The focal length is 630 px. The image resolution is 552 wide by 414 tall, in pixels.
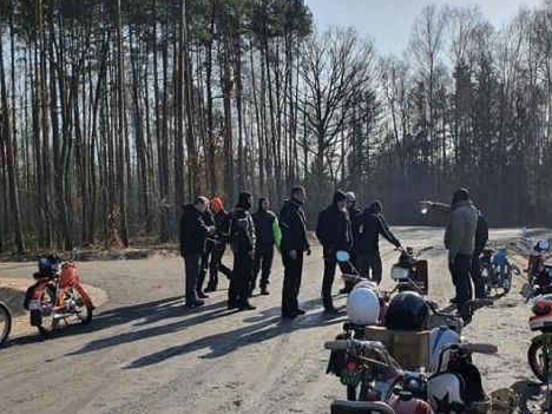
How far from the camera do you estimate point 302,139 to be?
50.3 metres

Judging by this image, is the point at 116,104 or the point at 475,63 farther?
the point at 475,63

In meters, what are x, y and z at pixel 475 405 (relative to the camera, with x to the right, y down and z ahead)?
(1.26, 1.25, 3.86)

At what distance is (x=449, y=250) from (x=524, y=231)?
275 inches

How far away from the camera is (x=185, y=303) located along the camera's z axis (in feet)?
38.0

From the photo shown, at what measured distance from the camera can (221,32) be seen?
33.1 metres

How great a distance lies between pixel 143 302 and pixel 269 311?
2.76m

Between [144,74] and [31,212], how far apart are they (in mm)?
10672

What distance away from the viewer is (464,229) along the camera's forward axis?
9.75 meters

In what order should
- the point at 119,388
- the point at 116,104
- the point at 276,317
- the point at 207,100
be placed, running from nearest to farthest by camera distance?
the point at 119,388, the point at 276,317, the point at 116,104, the point at 207,100

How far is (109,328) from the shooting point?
32.1 feet

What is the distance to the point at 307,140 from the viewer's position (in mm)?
50479

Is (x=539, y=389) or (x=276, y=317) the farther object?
(x=276, y=317)

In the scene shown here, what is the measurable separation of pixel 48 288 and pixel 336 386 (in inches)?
200

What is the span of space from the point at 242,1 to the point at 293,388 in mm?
27309

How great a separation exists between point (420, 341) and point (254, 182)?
5012cm

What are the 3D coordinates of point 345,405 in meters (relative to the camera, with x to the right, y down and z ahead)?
(0.29, 0.83, 2.60)

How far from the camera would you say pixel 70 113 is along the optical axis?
29752mm

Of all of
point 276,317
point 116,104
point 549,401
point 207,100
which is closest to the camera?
point 549,401

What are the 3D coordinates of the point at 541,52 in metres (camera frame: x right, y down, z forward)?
(21.06, -12.21, 49.42)

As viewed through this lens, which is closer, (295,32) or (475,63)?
(295,32)

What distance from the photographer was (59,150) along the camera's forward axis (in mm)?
28989

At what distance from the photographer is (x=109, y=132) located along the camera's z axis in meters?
35.2
